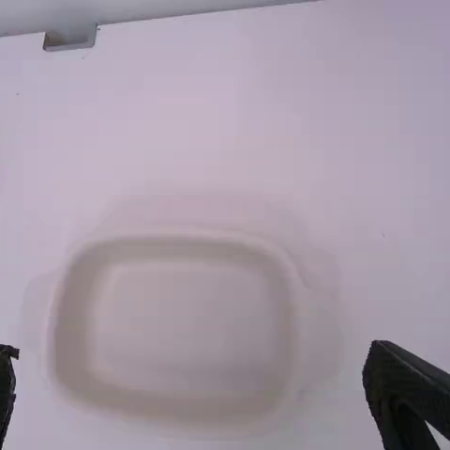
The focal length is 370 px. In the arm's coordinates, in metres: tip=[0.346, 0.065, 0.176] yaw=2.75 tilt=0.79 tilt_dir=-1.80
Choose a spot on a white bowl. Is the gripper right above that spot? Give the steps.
White bowl: pixel (179, 319)
Going straight down, the gripper lands at: (235, 357)
Offset right in the image: about -0.044 m
Offset up in the image: about 0.031 m
Image right, in the arm's axes = (cos(yaw), sin(yaw)) = (cos(2.75), sin(2.75)) = (-0.924, 0.382)
Image up, in the arm's axes = (-sin(yaw), cos(yaw)) = (-0.382, -0.924)
Move = offset right * image right + offset up * image up = -0.044 * (-0.924, 0.382) + 0.031 * (-0.382, -0.924) = (0.029, -0.045) m
New position = tip + move = (0.346, 0.065) + (0.029, -0.045) = (0.375, 0.020) m
Length of the move = sqrt(0.029^2 + (-0.045)^2) = 0.054 m
Lined up (within 0.02 m)? 0.054 >= 0.02, so no
